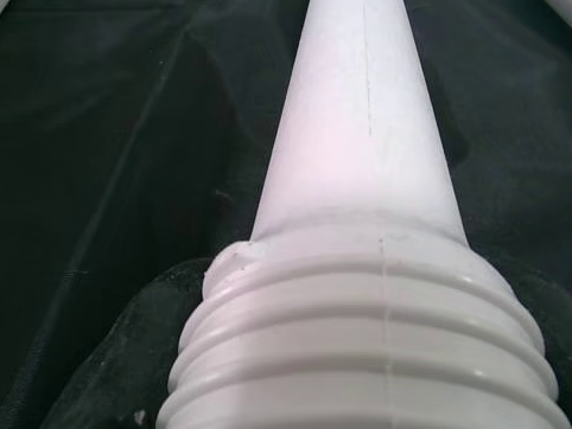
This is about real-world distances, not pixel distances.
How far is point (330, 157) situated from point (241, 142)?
0.319ft

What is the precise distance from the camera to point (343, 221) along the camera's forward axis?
0.069 meters

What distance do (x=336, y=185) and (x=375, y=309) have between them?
2.4cm

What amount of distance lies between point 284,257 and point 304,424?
0.020 m

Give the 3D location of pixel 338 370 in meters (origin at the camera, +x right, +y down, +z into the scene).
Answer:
(0.006, 0.018, 0.056)

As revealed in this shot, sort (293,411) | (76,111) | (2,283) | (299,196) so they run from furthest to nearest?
(76,111) > (2,283) > (299,196) > (293,411)

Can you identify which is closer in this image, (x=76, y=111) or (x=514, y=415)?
(x=514, y=415)

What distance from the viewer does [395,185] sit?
0.075 metres

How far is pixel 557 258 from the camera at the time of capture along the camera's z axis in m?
0.129

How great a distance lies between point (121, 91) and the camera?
19.0 centimetres

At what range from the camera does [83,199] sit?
0.147 m

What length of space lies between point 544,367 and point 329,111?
0.056 metres

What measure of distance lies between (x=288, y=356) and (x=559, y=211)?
11.8cm

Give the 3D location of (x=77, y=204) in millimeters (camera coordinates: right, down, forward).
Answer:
(-63, -3, 146)

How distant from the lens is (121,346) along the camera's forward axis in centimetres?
6.4

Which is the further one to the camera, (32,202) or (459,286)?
(32,202)

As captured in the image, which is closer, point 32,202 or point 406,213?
point 406,213

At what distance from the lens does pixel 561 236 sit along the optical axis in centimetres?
13.4

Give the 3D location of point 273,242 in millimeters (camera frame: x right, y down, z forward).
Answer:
(-2, 4, 65)

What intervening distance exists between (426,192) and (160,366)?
48 mm

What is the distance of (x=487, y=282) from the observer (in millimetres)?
60

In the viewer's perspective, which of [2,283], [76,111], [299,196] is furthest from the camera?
[76,111]

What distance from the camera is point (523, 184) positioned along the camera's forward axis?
0.149 metres
